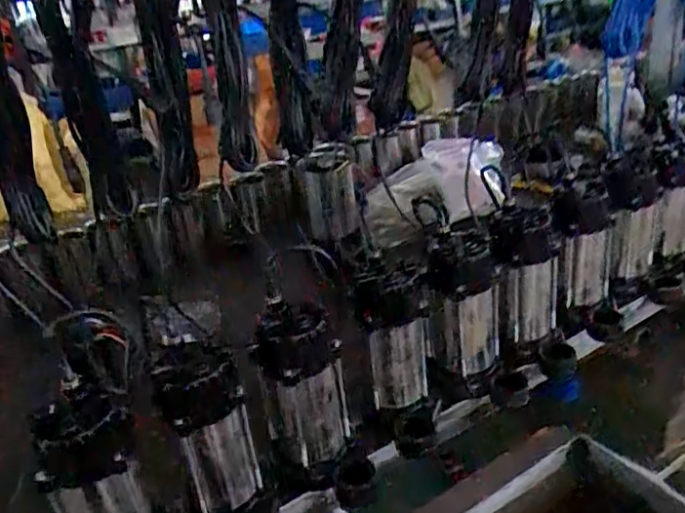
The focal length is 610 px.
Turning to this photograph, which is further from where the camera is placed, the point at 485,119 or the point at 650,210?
the point at 485,119

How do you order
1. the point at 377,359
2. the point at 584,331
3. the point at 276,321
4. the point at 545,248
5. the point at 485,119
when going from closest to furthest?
the point at 276,321
the point at 377,359
the point at 545,248
the point at 584,331
the point at 485,119

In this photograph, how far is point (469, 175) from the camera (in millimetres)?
1483

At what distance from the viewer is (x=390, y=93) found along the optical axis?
136.5cm

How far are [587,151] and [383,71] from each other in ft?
3.083

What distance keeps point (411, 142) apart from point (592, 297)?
3.275ft

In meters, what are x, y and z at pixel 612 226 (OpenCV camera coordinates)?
(0.450, -0.050, 1.024)

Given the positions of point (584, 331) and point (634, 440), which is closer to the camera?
point (584, 331)

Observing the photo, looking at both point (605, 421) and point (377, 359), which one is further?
point (605, 421)

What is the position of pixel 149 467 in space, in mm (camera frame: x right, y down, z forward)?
(-211, 231, 673)

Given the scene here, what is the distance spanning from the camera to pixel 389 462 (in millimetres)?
841

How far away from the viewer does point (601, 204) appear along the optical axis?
99.2cm

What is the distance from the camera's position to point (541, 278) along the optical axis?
3.118 ft

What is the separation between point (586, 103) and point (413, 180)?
1197 millimetres

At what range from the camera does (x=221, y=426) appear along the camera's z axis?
0.692 m

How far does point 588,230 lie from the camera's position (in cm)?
98.5

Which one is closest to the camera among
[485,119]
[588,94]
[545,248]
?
[545,248]

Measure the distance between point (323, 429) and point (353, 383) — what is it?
0.075m

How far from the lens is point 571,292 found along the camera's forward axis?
1020 millimetres

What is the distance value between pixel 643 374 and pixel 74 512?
1.969m

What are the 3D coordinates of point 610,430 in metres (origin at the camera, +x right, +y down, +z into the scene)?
(0.925, 0.601, 2.121)

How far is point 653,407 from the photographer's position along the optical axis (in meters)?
2.083

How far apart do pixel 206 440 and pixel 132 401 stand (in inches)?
3.67
